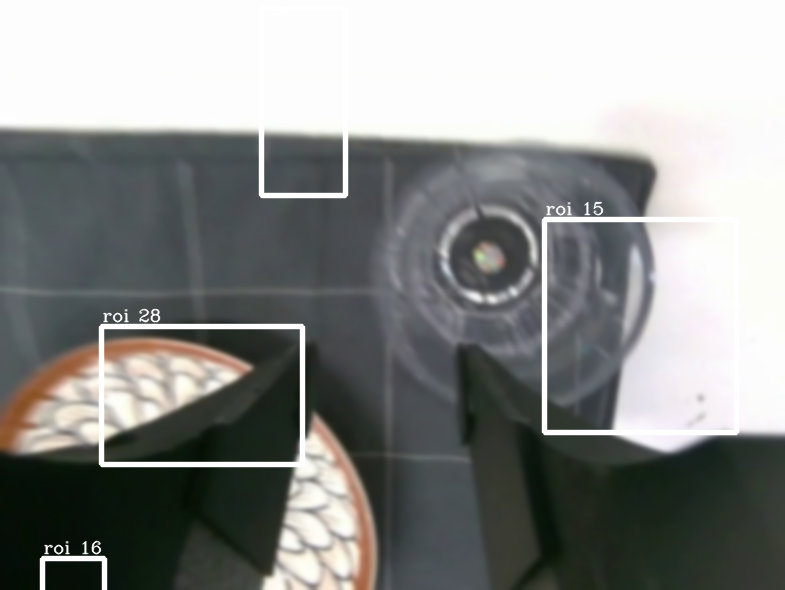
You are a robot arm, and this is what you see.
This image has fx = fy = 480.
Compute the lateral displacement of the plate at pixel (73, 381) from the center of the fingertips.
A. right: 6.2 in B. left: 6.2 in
B. left: 6.2 in
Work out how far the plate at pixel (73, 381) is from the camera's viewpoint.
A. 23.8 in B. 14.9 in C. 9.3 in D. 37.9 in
C. 9.3 in
